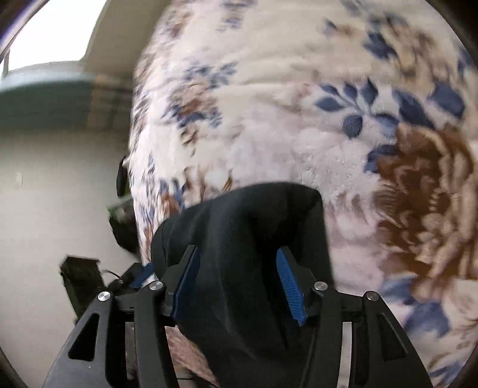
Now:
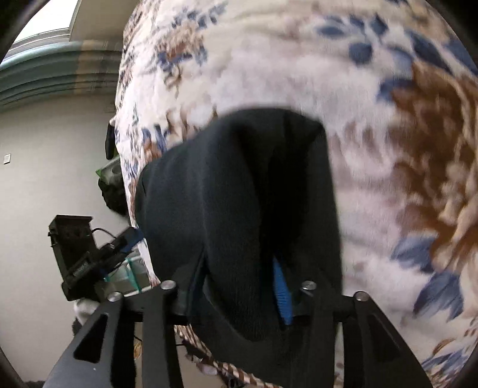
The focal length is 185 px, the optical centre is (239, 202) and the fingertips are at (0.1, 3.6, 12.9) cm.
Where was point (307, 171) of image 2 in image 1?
[306, 233]
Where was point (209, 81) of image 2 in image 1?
[224, 146]
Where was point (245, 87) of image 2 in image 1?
[255, 156]
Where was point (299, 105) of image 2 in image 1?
[300, 176]
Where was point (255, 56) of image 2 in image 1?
[264, 127]
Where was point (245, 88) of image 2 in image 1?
[255, 157]
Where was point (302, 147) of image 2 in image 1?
[302, 214]
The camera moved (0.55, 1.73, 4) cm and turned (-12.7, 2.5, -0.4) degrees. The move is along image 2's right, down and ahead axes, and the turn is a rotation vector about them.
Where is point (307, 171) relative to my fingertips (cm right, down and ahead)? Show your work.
In image 1: (306, 233)
Lens distortion: too large to triangulate
Depth ≈ 13.9 cm
Right of the camera ≈ 5.5 cm
Down from the camera ≈ -2.5 cm
Offset = (right, down, depth) - fingertips = (5.5, -2.5, 13.9) - (0.1, 3.6, 12.9) = (5.4, -6.1, 1.0) cm
Would the fingertips close on that exact spot? no
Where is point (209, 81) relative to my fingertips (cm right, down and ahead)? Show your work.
In image 1: (224, 146)
Lens distortion: too large to triangulate
Depth ≈ 20.1 cm
Right of the camera ≈ -3.9 cm
Down from the camera ≈ -15.9 cm
Offset = (right, down, depth) - fingertips = (-3.9, -15.9, 20.1) - (0.1, 3.6, 12.9) = (-4.0, -19.5, 7.2) cm
Would the fingertips close on that exact spot? no
